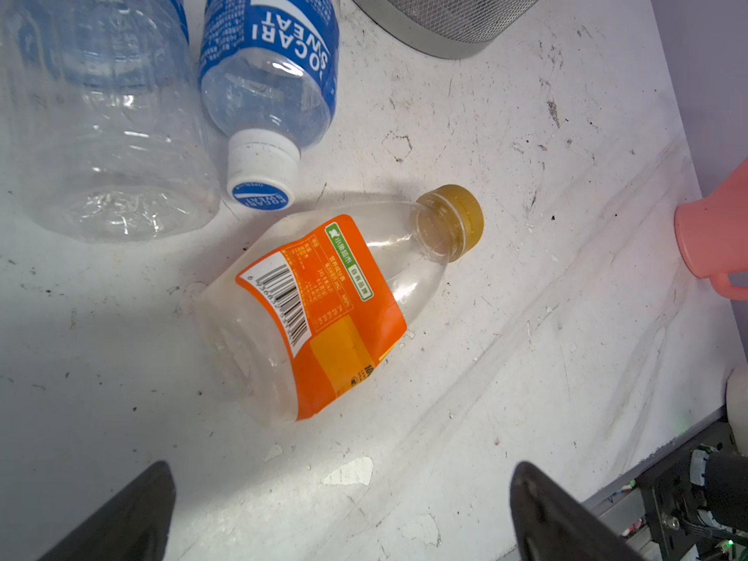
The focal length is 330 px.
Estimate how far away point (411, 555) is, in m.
0.189
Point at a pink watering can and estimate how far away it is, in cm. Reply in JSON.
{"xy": [735, 217], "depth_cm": 38.0}
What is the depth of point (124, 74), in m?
0.107
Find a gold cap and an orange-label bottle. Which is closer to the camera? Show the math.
Gold cap: at (451, 199), depth ≈ 18.1 cm
Orange-label bottle: at (320, 285), depth ≈ 16.0 cm
Compare the depths: 16.0 < 18.1
Closer to the camera: orange-label bottle
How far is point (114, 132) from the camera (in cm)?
10.1
